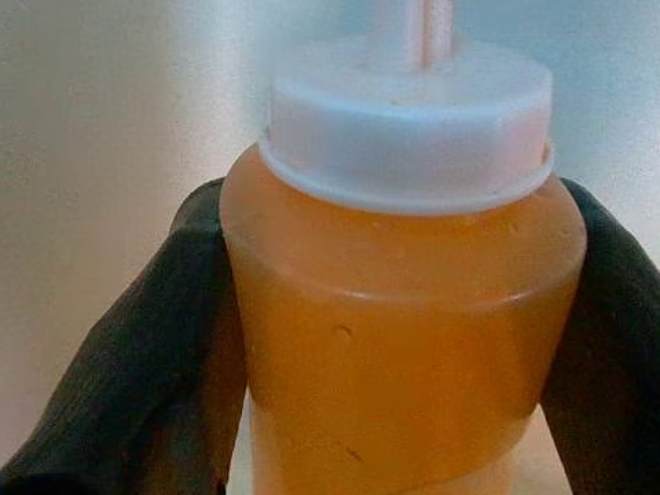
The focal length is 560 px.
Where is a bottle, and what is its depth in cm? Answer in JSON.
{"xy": [404, 234], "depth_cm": 6.1}
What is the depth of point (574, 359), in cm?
6.7
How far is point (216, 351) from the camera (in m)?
0.06
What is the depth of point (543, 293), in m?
0.06
